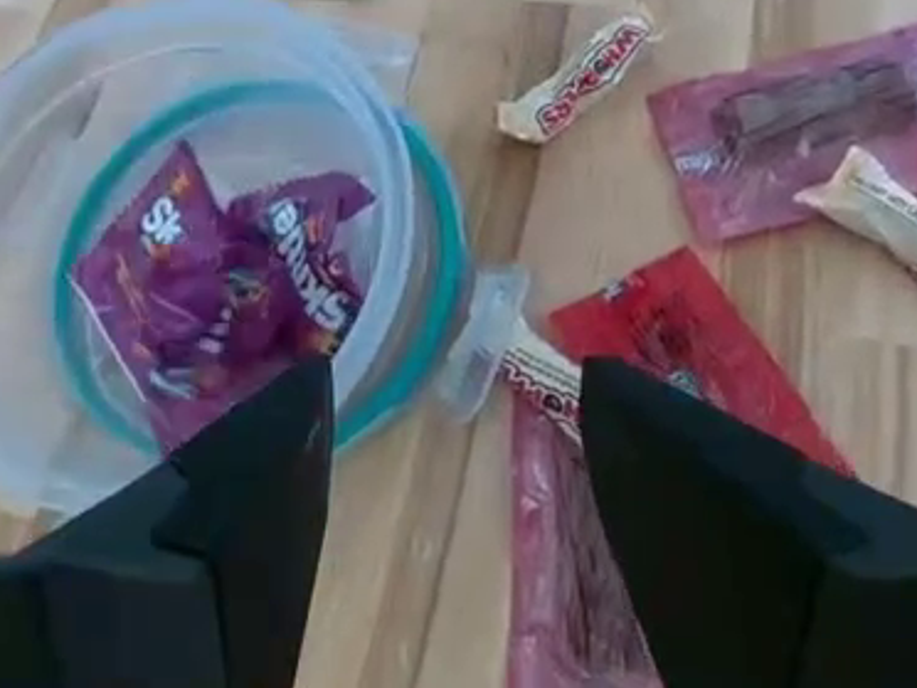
Which answer, right or left, is the mistaken side of the gripper where the red packet seen at x=664, y=324 sits in the camera view?
Left.
If this photo were printed and then turned round through a half circle, which side would the large round container seen at x=208, y=70 be on, left or right?
Right.
